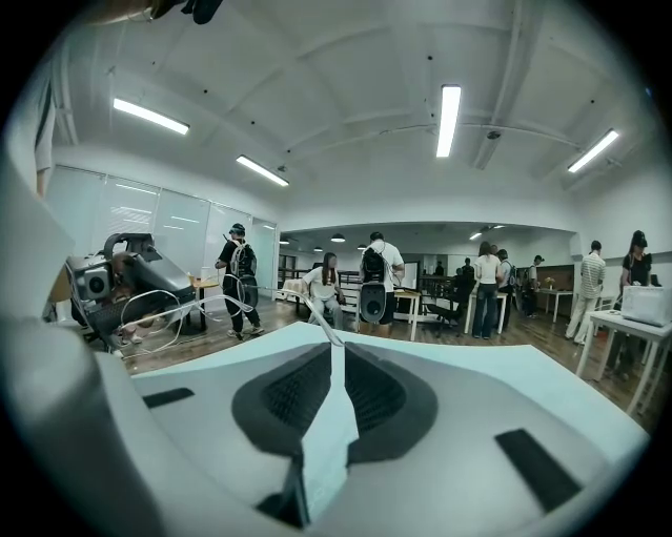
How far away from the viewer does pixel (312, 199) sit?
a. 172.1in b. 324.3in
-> a
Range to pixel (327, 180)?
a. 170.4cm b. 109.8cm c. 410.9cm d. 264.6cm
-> c
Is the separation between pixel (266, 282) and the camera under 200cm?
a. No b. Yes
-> a
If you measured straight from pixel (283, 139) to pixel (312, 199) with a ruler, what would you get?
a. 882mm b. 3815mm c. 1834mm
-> c
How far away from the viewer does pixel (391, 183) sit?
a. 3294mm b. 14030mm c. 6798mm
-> a
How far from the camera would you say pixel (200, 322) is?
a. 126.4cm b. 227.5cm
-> b
